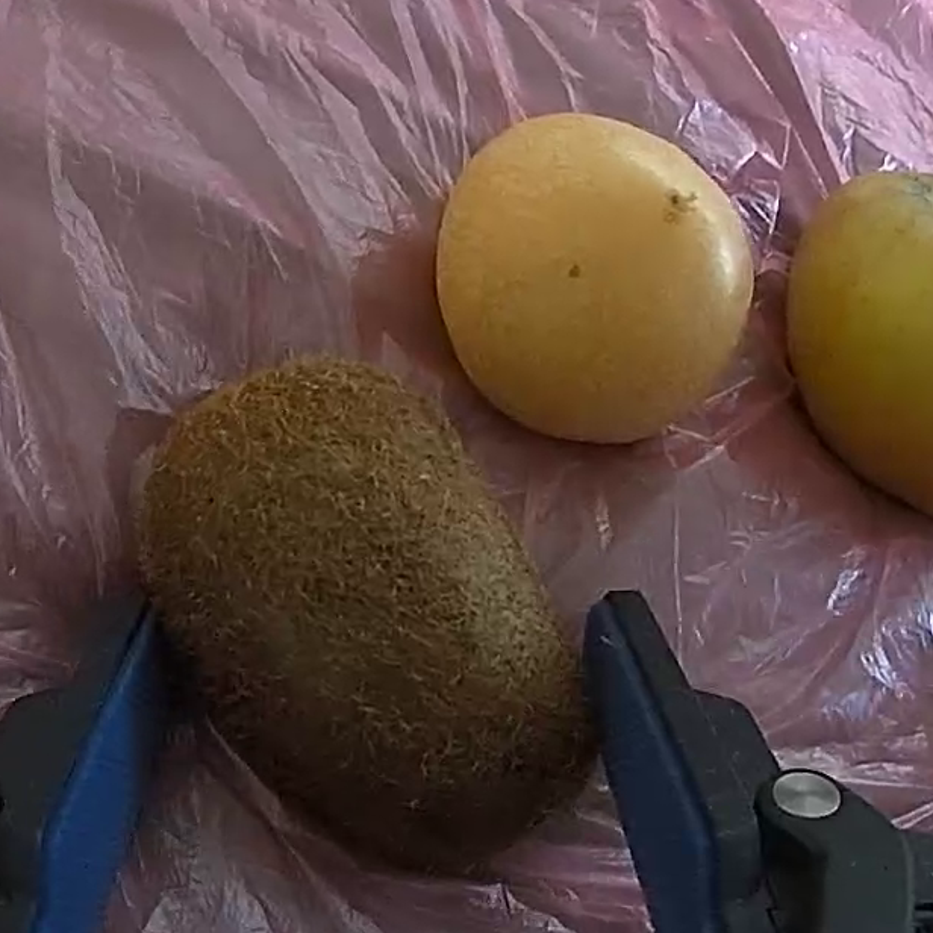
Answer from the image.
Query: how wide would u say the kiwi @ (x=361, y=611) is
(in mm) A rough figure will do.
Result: about 41 mm
